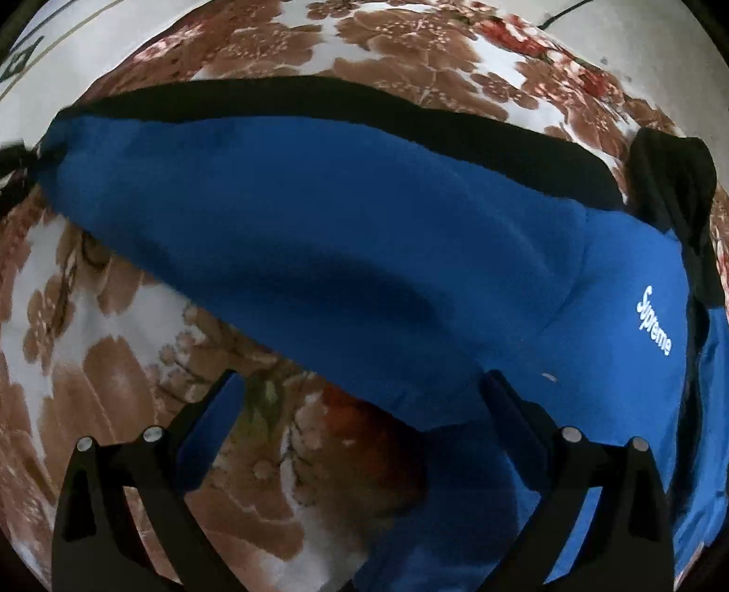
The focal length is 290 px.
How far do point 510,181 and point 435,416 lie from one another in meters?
0.147

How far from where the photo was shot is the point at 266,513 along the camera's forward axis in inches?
3.99

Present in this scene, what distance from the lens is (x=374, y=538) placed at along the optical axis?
3.96 inches

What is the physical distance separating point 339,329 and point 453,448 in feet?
0.241

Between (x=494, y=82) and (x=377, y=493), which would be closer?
(x=377, y=493)

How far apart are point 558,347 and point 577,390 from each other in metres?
0.026

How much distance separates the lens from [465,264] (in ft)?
0.418

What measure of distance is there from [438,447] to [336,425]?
4.8 centimetres

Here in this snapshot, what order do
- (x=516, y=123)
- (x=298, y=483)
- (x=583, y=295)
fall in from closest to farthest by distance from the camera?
(x=298, y=483)
(x=583, y=295)
(x=516, y=123)

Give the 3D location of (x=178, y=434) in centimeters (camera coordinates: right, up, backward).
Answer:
(-5.4, -4.0, -6.4)

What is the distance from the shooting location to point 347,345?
12.2 centimetres

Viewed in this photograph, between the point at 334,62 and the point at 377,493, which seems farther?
the point at 334,62

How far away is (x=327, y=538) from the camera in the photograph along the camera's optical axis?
0.099m

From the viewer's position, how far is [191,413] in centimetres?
7.4

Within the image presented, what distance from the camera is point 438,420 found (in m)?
0.110

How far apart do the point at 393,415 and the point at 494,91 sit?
0.339 metres

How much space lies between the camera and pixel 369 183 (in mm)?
134

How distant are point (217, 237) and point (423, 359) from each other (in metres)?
0.112

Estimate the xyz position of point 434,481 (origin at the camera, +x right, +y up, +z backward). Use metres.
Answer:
(0.032, -0.085, -0.110)

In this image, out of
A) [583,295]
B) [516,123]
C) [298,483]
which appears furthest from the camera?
[516,123]

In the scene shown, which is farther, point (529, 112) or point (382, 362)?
point (529, 112)

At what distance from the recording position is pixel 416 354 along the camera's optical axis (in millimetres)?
119

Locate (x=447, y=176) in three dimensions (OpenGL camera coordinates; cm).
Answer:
(4.5, 6.4, -14.1)
